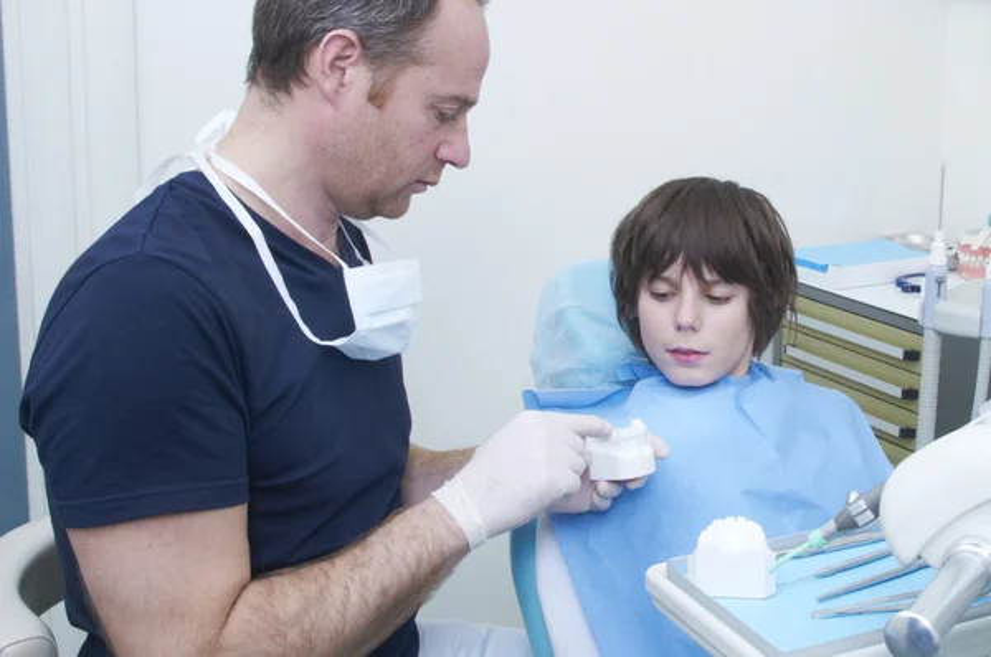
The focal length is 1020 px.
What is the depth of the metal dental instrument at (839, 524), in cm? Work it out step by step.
Edge pixels: (771, 567), (879, 512)
Real size ≈ 9.3 cm
Size in pixels = √((879 - 771)² + (567 - 512)²) = 121 px
Depth = focal length × real size / size in pixels = 1020 × 9.3 / 121 = 78.4 cm
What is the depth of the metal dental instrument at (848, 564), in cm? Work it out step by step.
Edge pixels: (814, 576), (890, 550)
Real size ≈ 6.4 cm
Size in pixels = √((890 - 814)² + (576 - 550)²) = 80 px
Depth = focal length × real size / size in pixels = 1020 × 6.4 / 80 = 81.6 cm
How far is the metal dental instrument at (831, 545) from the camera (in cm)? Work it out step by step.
Edge pixels: (777, 554), (882, 535)
Real size ≈ 8.9 cm
Size in pixels = √((882 - 777)² + (554 - 535)²) = 107 px
Depth = focal length × real size / size in pixels = 1020 × 8.9 / 107 = 84.8 cm
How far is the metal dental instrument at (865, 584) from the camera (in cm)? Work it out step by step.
Edge pixels: (817, 599), (925, 563)
Real size ≈ 8.7 cm
Size in pixels = √((925 - 817)² + (599 - 563)²) = 114 px
Depth = focal length × real size / size in pixels = 1020 × 8.7 / 114 = 77.8 cm
